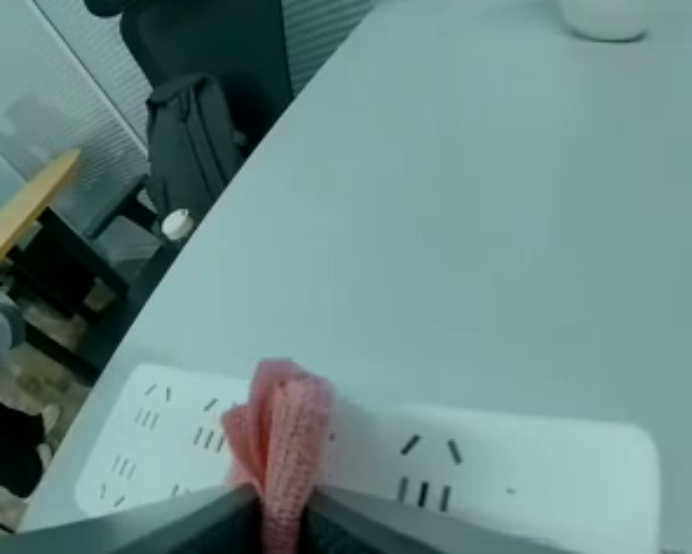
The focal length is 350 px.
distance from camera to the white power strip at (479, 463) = 9.9 centimeters
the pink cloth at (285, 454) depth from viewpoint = 8.8 centimeters
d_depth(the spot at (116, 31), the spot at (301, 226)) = 58.5 centimeters
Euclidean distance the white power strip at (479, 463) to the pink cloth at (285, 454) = 5.9 centimeters
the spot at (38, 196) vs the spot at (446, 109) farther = the spot at (38, 196)
